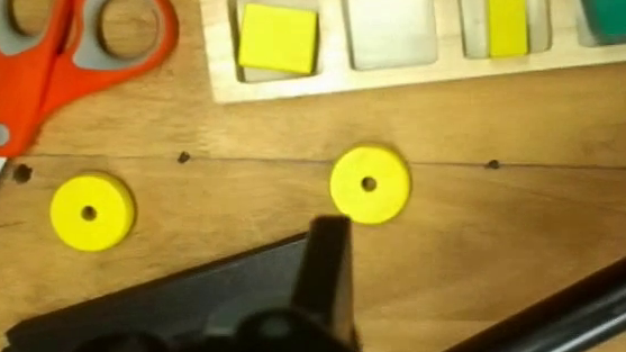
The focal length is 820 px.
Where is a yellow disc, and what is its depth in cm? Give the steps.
Pixel: (89, 209)
Endpoints: (50, 211), (134, 211)
Span in pixels = 134 - 50 = 84 px
Actual span ≈ 3.9 cm
Distance from the camera = focal length * actual span / span in pixels = 820 * 3.9 / 84 = 38.1 cm
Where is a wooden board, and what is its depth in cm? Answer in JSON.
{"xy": [569, 50], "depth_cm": 36.1}
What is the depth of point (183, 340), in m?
0.384
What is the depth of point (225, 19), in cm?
36.2
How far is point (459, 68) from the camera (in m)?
0.363
